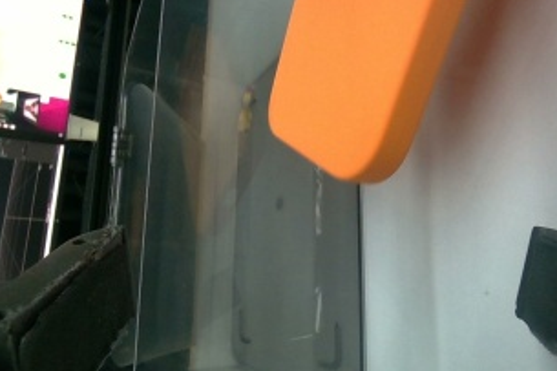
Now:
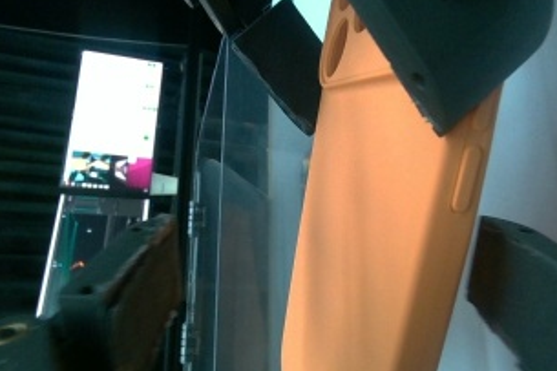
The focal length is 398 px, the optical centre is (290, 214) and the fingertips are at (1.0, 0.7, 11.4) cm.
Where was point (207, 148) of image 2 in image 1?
[136, 74]
